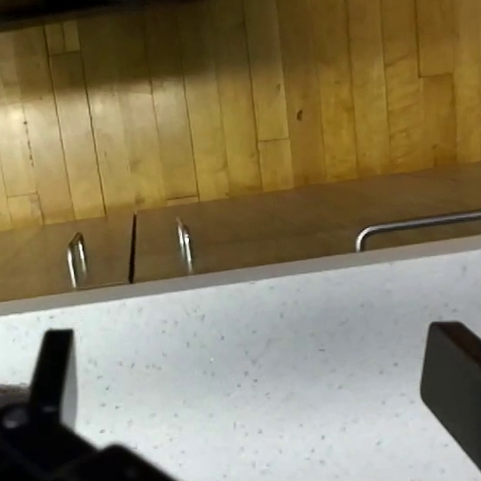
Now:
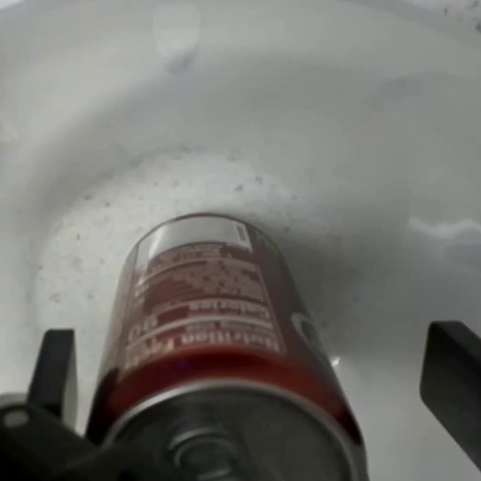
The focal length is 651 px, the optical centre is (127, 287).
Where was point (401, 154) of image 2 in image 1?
out of view
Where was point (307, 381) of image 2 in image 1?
out of view
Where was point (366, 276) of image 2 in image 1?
out of view
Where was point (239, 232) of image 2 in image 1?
out of view
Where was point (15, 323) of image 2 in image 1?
out of view
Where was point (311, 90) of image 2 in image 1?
out of view
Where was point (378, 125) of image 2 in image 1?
out of view
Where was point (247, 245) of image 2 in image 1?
out of view
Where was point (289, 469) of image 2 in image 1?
out of view
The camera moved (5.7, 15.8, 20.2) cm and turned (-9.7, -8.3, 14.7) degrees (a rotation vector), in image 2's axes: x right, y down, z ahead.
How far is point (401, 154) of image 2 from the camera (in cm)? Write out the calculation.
Same point in image 1: out of view, so can't triangulate
Estimated depth ≈ 19.0 cm
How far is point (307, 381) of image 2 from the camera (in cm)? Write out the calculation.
Same point in image 1: out of view, so can't triangulate
Estimated depth ≈ 12.4 cm
